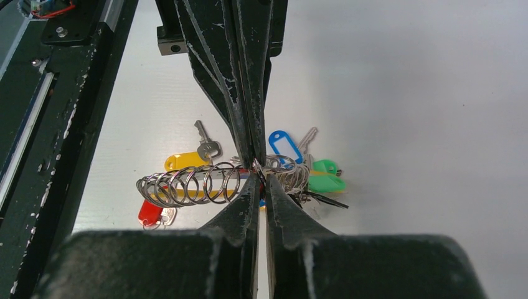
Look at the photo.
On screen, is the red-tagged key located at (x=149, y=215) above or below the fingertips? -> below
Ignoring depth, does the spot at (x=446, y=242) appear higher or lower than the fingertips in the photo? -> lower
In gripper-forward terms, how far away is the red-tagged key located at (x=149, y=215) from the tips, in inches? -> 1.5
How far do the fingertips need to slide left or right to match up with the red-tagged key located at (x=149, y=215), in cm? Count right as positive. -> -11.6
